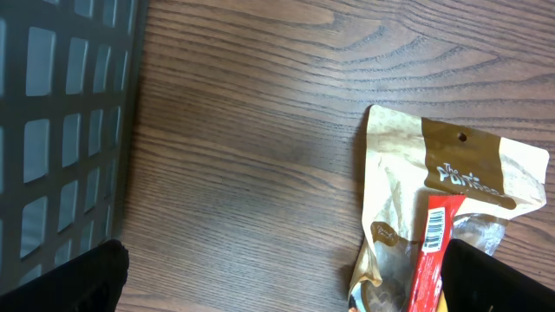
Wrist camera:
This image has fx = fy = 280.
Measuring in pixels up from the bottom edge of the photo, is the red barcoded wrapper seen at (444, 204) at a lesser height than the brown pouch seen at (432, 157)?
yes
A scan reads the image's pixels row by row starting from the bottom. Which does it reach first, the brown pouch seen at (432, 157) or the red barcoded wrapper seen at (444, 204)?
the red barcoded wrapper
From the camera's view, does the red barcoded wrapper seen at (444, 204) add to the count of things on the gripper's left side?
no
